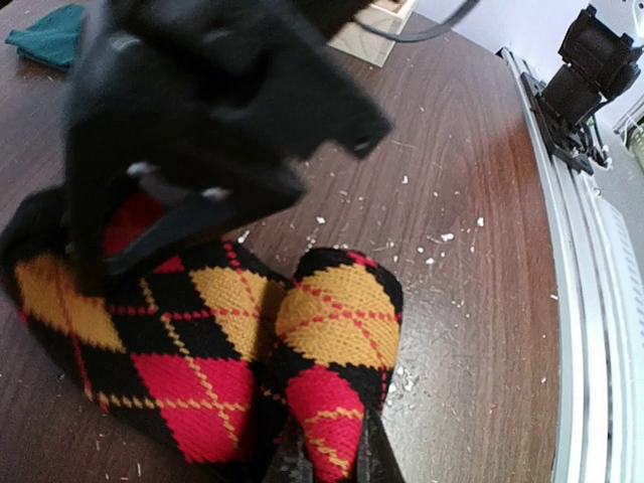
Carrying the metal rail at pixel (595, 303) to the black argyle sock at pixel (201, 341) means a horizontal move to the left in the frame.
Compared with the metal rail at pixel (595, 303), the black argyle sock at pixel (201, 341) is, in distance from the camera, closer.
